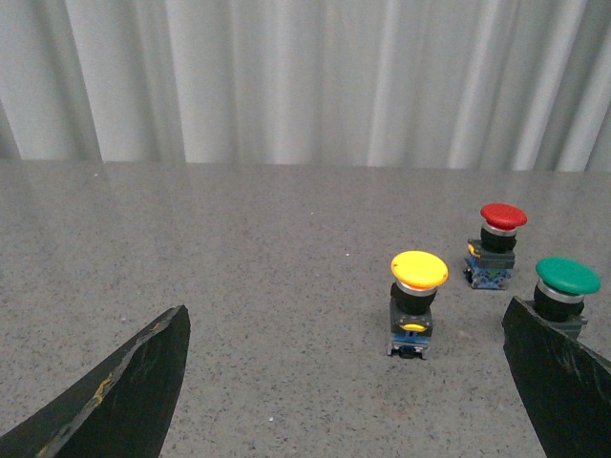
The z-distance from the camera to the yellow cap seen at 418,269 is 26.3 centimetres.
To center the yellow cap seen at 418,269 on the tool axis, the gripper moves 7.0 centimetres to the right and 8.3 centimetres down.
